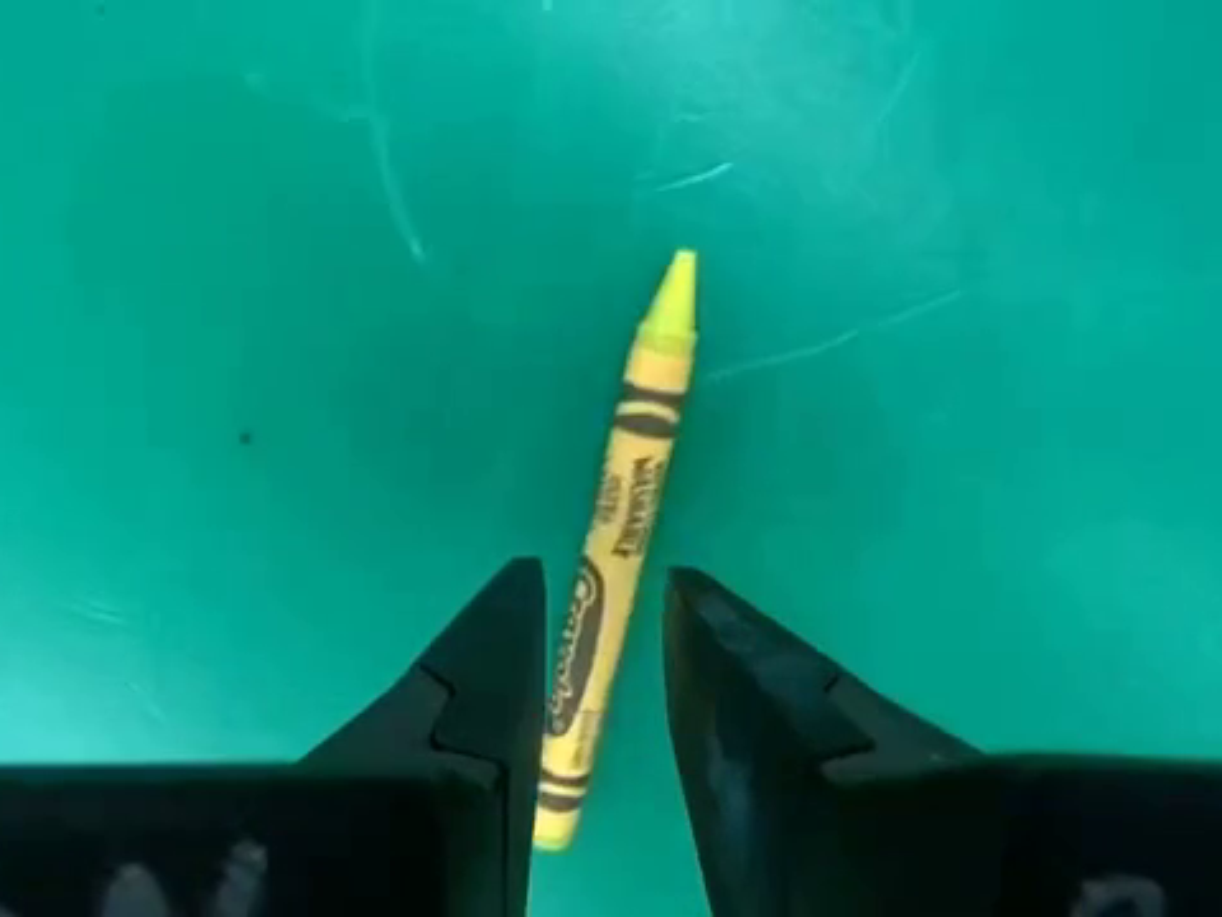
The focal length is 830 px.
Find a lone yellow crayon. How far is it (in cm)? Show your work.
Position in the image: (619, 513)
Edge pixels: (542, 850), (687, 251)
Span in pixels = sqrt((687 - 542)**2 + (850 - 251)**2) = 616 px
Real span ~ 9.1 cm
Distance = focal length * real span / span in pixels = 830 * 9.1 / 616 = 12.3 cm
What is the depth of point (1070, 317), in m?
0.108
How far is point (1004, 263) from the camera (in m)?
0.106
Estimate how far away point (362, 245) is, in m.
0.109
